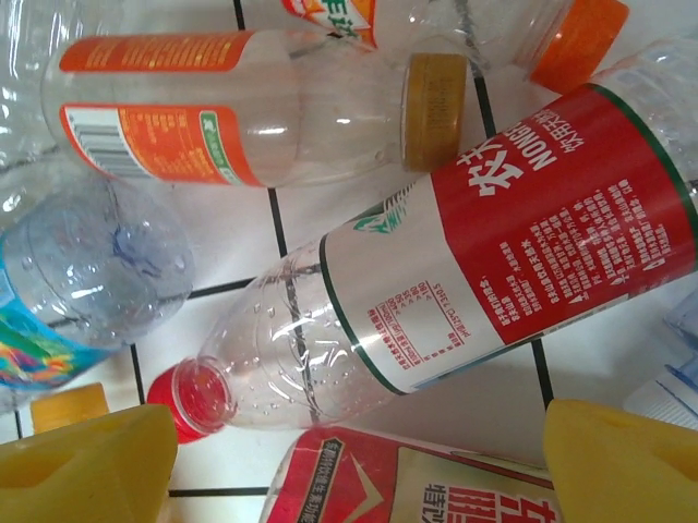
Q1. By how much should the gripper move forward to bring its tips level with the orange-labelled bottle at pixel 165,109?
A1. About 9.0 centimeters.

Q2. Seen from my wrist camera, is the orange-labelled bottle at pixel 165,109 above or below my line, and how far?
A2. 5.5 centimeters up.

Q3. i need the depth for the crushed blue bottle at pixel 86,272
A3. About 16.6 centimeters.

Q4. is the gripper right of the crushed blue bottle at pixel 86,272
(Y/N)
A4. Y.

